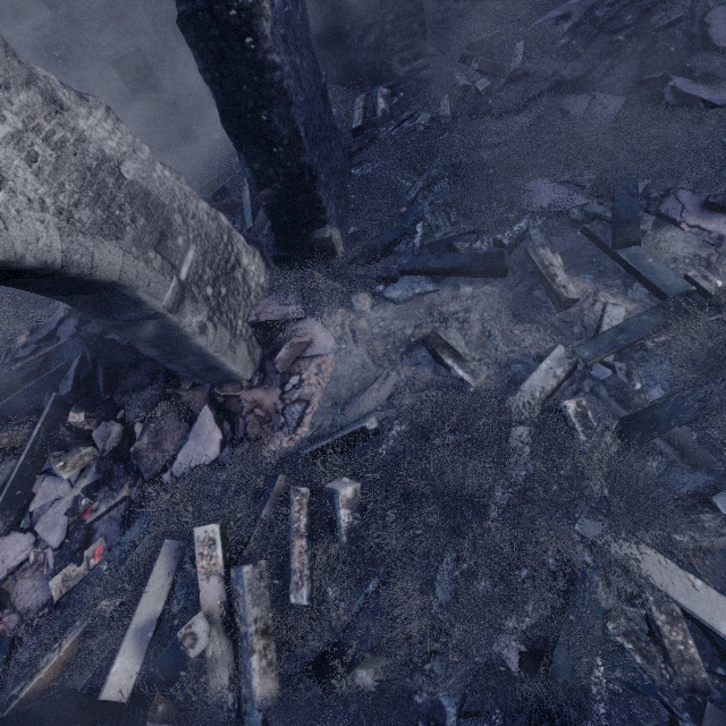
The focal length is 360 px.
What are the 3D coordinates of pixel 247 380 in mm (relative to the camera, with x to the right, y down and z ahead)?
(-1358, 207, 4281)

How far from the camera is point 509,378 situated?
3576 millimetres

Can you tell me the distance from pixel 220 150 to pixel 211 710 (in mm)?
8229

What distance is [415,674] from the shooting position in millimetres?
2449

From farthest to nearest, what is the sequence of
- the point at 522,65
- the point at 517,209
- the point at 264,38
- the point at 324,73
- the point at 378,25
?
the point at 324,73
the point at 378,25
the point at 522,65
the point at 517,209
the point at 264,38

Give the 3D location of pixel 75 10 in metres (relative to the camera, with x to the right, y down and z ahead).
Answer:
(-4.94, -6.05, 6.23)

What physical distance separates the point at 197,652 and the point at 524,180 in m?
5.70

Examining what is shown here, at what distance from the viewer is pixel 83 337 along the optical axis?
485 cm

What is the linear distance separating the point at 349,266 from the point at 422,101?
3.66 meters

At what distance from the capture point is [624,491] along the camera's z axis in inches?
107

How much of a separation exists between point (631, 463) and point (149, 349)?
4438mm

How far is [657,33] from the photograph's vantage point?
4.41 m

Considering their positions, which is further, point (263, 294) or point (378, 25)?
point (378, 25)

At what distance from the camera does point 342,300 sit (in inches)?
186

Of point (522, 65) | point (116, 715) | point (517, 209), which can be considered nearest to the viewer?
point (116, 715)

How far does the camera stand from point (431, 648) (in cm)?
252

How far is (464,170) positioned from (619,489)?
4.12 m

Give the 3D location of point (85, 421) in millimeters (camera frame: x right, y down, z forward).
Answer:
(-3576, 753, 4680)

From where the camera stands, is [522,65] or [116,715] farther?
[522,65]

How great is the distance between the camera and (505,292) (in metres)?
4.06

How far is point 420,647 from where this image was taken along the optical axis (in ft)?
8.50

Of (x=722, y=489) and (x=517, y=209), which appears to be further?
(x=517, y=209)

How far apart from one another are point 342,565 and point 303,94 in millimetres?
4558
